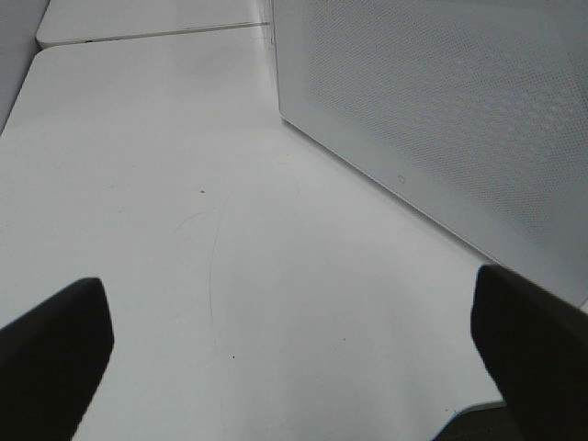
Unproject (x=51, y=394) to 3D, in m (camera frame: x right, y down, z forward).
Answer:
(-0.049, 0.040, 0.094)

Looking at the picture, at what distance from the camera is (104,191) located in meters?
0.48

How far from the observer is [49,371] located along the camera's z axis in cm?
9.3

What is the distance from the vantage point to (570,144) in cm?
27.3

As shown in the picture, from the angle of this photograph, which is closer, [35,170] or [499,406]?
[499,406]

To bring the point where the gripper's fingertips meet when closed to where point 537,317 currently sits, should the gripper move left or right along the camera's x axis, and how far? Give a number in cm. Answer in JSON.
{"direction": "right", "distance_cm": 5.0}

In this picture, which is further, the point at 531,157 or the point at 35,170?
the point at 35,170

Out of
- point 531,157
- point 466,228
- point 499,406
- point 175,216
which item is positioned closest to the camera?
point 531,157

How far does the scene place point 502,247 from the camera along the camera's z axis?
370 millimetres

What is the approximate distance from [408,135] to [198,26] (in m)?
0.44

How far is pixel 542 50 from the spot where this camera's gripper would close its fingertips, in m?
0.23

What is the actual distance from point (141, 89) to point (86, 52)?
0.14m

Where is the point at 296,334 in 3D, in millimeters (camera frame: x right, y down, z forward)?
(3, 108, 366)

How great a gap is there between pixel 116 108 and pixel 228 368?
1.222 ft

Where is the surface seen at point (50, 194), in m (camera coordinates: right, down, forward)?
(-0.257, -0.006, 0.485)

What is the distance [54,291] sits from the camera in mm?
407

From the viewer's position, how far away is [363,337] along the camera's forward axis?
1.185 ft

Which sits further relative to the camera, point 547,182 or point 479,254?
point 479,254

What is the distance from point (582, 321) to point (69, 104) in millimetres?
621

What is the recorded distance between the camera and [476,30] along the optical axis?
0.28 m

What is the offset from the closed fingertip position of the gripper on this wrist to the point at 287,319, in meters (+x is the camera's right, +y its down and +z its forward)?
(-0.004, 0.067, 0.255)

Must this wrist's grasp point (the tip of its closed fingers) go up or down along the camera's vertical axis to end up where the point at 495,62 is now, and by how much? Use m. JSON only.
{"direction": "up", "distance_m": 0.116}

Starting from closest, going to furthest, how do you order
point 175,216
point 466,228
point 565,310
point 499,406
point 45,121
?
point 565,310 < point 499,406 < point 466,228 < point 175,216 < point 45,121

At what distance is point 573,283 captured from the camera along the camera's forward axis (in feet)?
1.08

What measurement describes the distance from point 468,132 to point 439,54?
60 mm

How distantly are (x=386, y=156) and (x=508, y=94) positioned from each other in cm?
14.6

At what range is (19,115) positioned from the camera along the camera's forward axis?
1.893 feet
